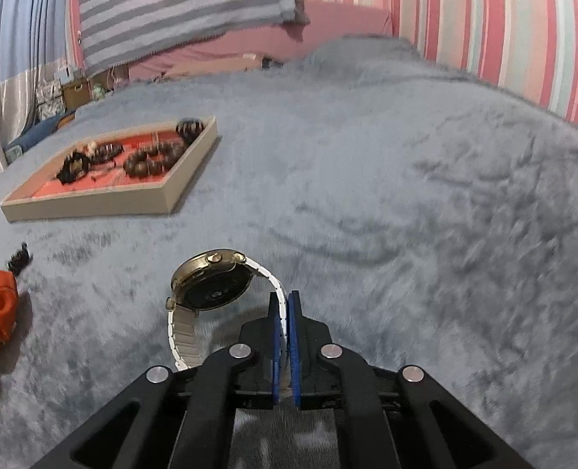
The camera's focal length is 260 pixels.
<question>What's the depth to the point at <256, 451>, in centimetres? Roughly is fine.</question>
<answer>10 cm</answer>
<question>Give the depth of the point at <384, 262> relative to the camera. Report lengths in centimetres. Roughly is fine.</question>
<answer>19 cm</answer>
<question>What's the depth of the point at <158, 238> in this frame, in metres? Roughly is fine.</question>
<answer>0.22 m</answer>
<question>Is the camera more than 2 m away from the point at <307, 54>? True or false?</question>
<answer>false</answer>
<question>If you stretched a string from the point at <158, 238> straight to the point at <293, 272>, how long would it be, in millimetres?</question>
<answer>126 mm</answer>
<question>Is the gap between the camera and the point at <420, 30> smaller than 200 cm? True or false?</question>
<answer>true</answer>
